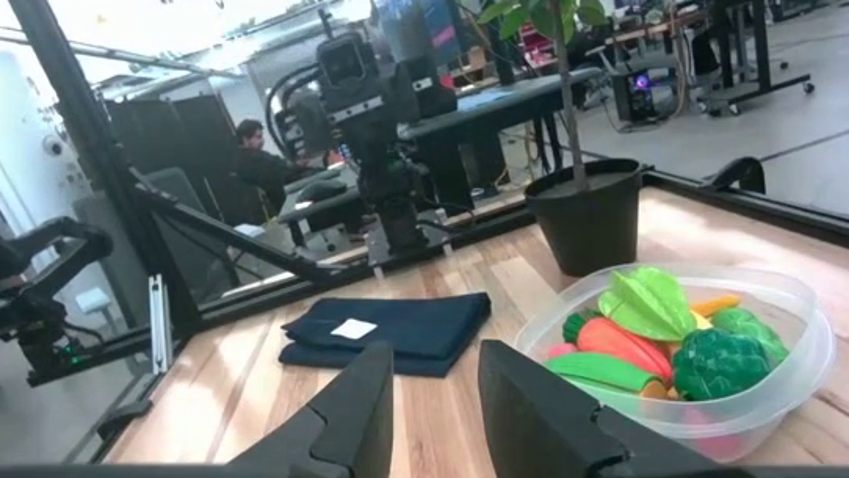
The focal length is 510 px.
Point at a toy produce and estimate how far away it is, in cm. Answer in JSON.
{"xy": [719, 362], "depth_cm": 27.0}
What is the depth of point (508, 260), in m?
0.656
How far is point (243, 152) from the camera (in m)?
4.296
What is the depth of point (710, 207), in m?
0.603
